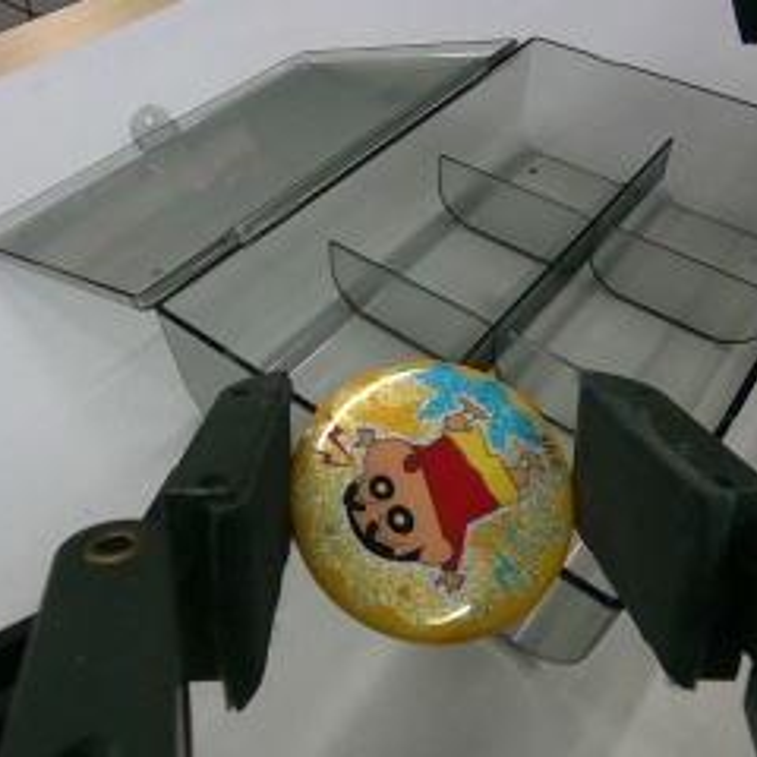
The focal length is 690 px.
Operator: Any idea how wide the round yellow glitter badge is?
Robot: Roughly 3.7 centimetres.
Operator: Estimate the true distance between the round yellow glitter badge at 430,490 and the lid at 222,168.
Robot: Best guess: 22.8 centimetres.
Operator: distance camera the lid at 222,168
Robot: Roughly 28.0 centimetres from the viewpoint.
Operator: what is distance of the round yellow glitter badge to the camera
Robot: The depth is 8.8 centimetres.
